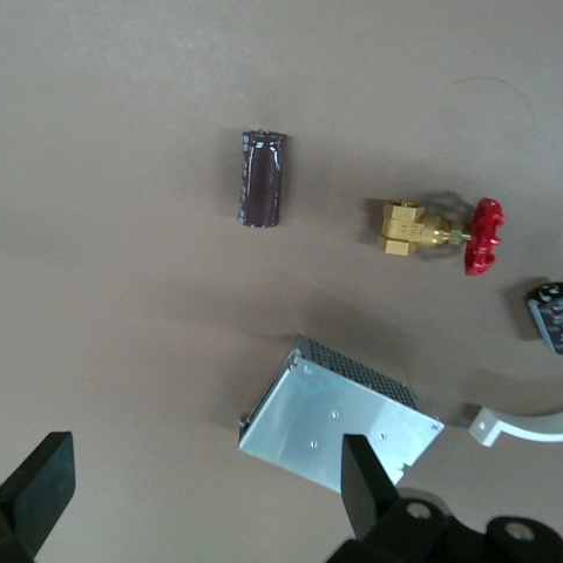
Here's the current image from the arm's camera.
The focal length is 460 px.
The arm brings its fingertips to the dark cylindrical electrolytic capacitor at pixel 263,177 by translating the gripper 0.028 m to the right, 0.122 m up and 0.148 m forward.
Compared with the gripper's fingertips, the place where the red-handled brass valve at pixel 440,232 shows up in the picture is higher.
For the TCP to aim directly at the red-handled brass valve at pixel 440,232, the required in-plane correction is 0.147 m to the right and 0.086 m up.
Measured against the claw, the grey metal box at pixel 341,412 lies right.
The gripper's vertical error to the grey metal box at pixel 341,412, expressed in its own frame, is 0.050 m down.
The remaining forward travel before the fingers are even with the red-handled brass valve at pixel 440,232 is 0.148 m.
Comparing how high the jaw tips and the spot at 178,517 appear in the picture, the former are higher.
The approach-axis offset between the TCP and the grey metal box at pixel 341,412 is 0.179 m.
